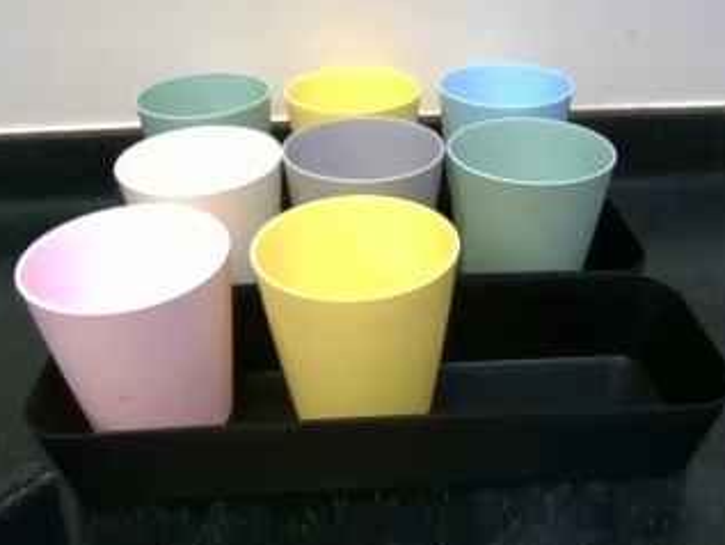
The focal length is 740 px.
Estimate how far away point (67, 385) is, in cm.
29.1
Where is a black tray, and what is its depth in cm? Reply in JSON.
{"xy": [584, 374], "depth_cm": 34.5}
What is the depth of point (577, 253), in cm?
35.0
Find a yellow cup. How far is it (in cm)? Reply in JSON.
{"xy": [355, 253], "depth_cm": 30.0}
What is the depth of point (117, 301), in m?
0.291
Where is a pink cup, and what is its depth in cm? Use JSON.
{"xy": [126, 271], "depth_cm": 29.0}
